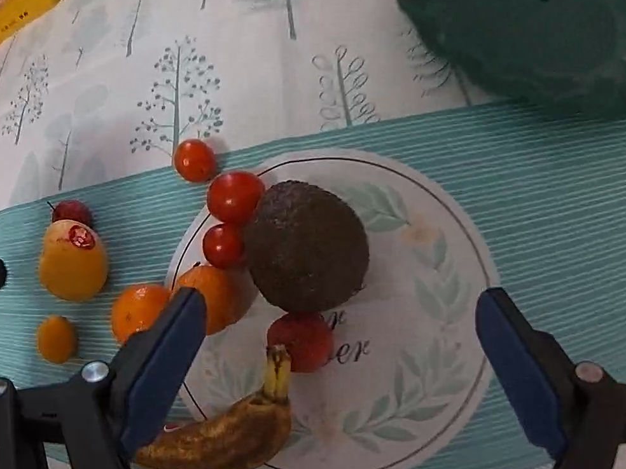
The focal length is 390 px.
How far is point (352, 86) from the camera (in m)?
0.261
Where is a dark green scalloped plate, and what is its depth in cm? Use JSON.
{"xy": [549, 21], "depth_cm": 24.8}
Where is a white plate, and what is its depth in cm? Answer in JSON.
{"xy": [404, 380], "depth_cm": 18.8}
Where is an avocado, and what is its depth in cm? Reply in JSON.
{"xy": [306, 242], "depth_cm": 17.7}
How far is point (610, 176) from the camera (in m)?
0.208
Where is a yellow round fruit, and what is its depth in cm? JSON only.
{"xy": [72, 257], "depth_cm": 19.9}
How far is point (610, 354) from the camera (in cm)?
17.0
